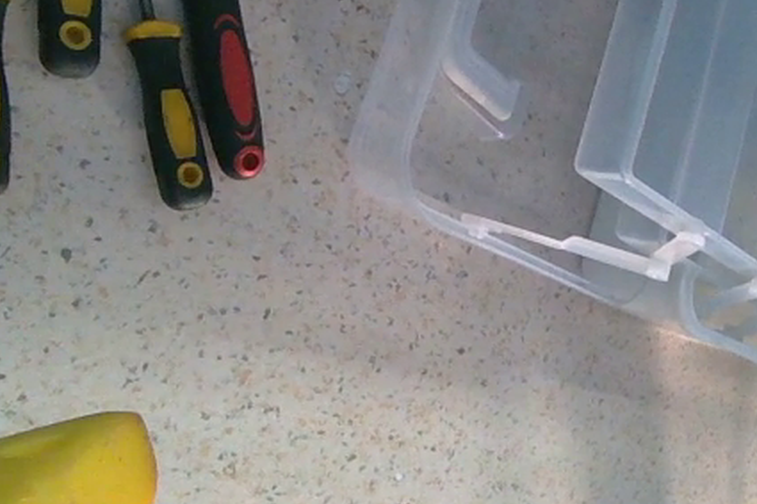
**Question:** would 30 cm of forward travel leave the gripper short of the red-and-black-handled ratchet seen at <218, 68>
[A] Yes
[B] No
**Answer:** [B]

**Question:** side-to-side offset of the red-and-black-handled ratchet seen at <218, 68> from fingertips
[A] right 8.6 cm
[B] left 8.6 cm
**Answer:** [B]

